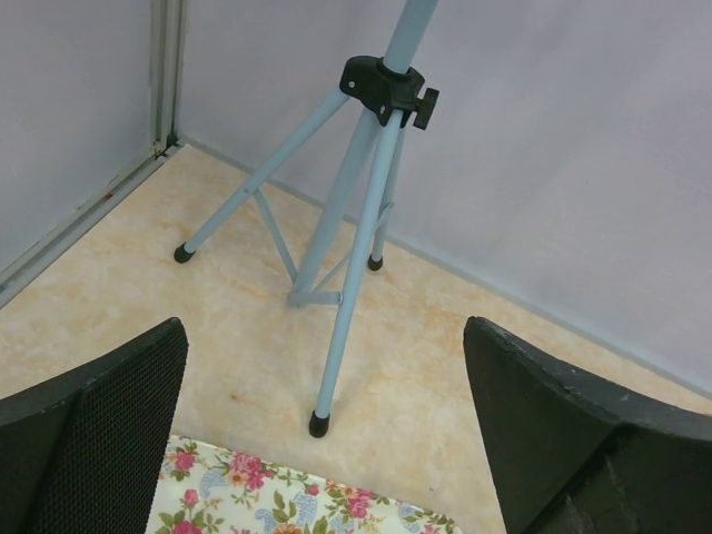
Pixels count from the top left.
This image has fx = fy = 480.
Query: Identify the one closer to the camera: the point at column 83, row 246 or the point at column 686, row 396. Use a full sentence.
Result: Of the point at column 686, row 396 and the point at column 83, row 246, the one nearer the lens is the point at column 83, row 246.
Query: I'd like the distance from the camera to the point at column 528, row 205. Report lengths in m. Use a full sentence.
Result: In camera coordinates, the point at column 528, row 205 has a depth of 0.631 m.
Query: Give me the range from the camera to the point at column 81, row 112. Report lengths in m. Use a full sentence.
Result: Relative to the camera, the point at column 81, row 112 sits at a depth of 0.519 m.
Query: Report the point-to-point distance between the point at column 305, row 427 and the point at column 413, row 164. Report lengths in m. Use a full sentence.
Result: In the real scene, the point at column 305, row 427 and the point at column 413, row 164 are separated by 0.362 m, point to point.
